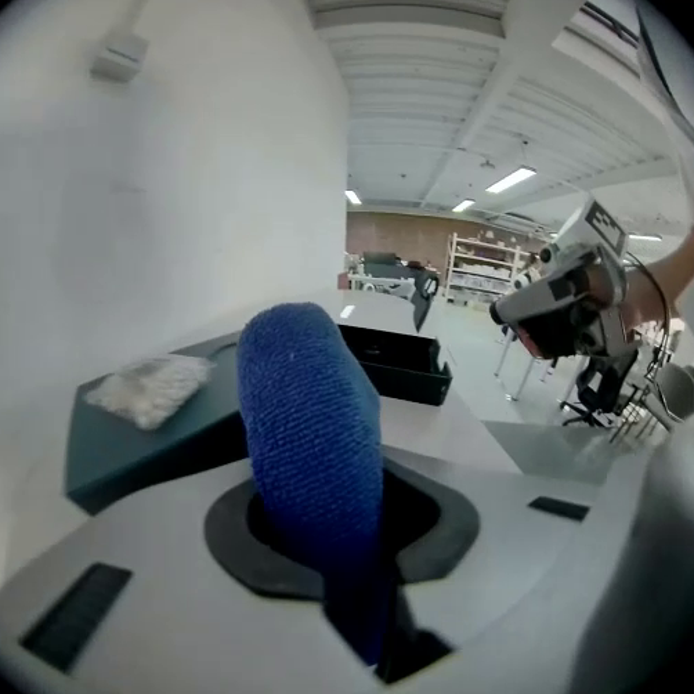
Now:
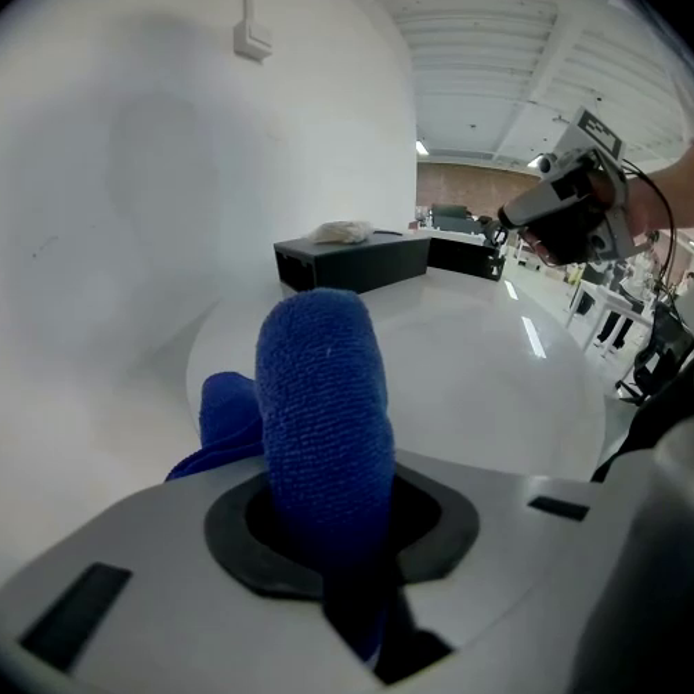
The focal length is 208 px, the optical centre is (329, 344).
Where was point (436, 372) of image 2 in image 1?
out of view
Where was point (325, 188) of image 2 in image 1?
[213, 252]
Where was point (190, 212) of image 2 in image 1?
out of view
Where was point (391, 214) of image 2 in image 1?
[315, 270]
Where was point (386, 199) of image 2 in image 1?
[307, 254]
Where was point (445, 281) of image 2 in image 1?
hidden
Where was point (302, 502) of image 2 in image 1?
on the gripper
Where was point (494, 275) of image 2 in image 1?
[433, 401]
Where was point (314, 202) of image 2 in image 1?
[194, 273]
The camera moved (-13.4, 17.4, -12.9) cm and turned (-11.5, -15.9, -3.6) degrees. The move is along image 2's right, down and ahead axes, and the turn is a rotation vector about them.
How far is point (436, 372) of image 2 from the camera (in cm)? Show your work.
Same point in image 1: out of view, so can't triangulate
Depth by eye ≈ 17.2 cm
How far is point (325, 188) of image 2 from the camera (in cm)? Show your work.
Same point in image 1: (213, 252)
Lens distortion: too large to triangulate
Depth by eye ≈ 60.4 cm
